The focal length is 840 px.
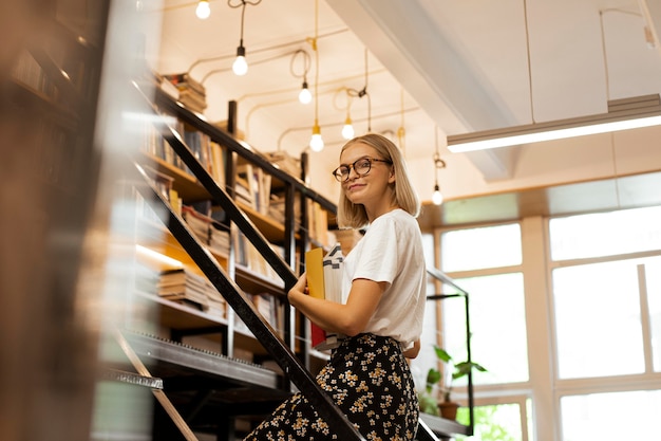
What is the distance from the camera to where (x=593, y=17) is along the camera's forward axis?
582 centimetres

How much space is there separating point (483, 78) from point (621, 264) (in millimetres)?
2635

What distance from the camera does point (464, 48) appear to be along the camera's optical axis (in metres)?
6.18

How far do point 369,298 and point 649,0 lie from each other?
3.69 m

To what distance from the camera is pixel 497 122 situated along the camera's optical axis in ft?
23.4

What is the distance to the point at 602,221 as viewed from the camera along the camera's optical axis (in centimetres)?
848

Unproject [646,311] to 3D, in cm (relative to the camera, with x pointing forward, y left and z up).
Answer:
(800, -300, -86)

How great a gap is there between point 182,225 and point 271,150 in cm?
575

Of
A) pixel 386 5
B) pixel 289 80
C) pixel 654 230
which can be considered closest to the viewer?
pixel 386 5

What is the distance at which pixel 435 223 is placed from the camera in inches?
352

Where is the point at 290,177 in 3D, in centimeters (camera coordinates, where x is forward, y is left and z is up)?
(454, 21, 23)

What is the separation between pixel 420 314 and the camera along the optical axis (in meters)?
1.68

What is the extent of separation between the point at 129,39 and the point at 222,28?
610cm

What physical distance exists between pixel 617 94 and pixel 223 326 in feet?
13.4

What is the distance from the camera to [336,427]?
1.46 meters

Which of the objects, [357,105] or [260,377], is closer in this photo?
[260,377]

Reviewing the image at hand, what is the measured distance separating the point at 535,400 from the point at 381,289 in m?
6.96

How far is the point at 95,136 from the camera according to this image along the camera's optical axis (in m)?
0.26

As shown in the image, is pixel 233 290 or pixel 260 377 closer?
pixel 233 290

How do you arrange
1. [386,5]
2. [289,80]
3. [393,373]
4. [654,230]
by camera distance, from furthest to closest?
1. [654,230]
2. [289,80]
3. [386,5]
4. [393,373]

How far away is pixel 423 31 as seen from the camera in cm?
573

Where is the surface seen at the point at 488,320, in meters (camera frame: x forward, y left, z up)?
(8.60, -1.61, -1.02)
